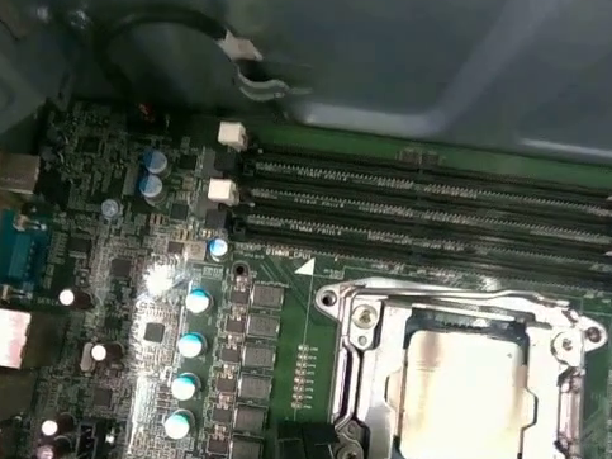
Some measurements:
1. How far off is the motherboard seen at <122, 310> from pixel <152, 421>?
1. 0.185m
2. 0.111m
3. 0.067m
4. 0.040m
4
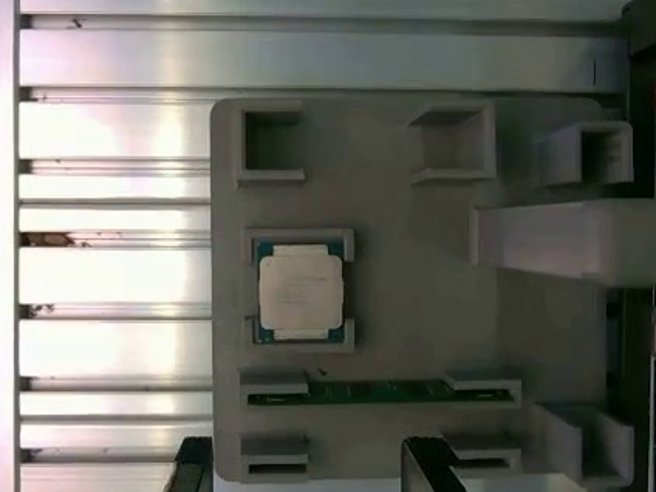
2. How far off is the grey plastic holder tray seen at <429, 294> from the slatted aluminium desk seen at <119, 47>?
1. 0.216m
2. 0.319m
1
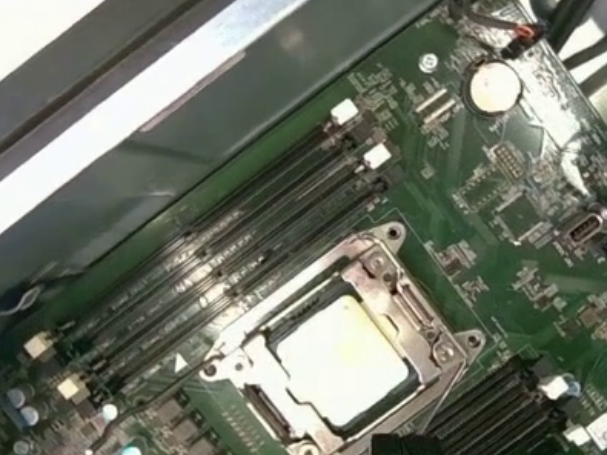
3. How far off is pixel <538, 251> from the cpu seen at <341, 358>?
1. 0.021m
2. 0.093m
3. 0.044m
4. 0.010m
2
